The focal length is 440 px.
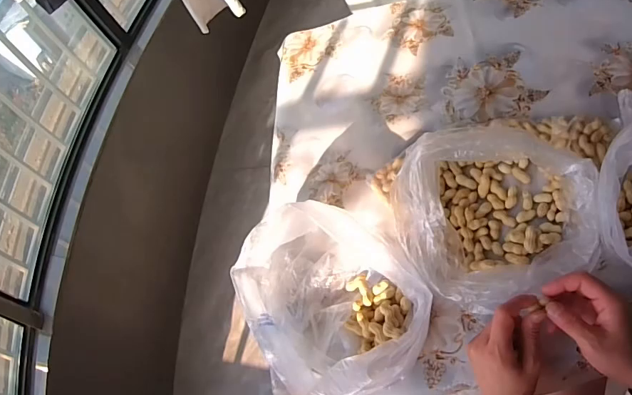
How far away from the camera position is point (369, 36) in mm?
699

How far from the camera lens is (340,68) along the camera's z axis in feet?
2.268

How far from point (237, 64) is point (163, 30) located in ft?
1.273

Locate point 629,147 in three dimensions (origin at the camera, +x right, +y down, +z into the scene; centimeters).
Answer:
(30.3, -4.2, 34.4)

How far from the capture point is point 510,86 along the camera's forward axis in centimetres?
53.6

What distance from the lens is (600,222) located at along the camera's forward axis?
14.44 inches

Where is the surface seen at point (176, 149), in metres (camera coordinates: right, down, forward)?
(-0.438, -0.131, 1.298)

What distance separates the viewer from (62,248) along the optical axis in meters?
1.026

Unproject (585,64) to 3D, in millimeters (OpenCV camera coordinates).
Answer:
(363, -179, 492)

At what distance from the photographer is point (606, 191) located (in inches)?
14.05

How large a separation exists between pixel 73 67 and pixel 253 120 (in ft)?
2.956

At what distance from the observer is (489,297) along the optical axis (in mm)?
396

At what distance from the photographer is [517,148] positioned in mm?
385

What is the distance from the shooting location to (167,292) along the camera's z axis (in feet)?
4.129
